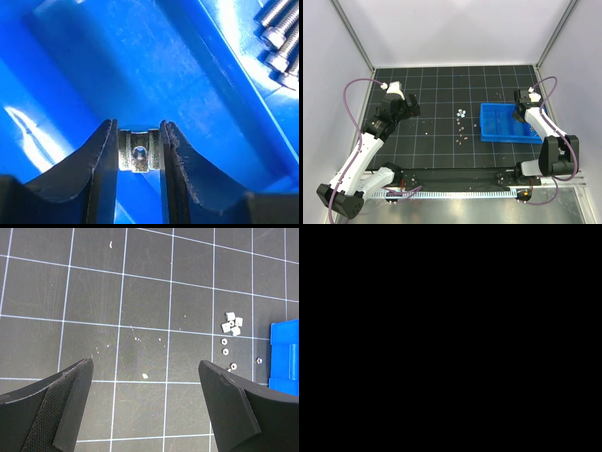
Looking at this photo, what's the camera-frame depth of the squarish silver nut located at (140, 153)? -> ~5.6 inches
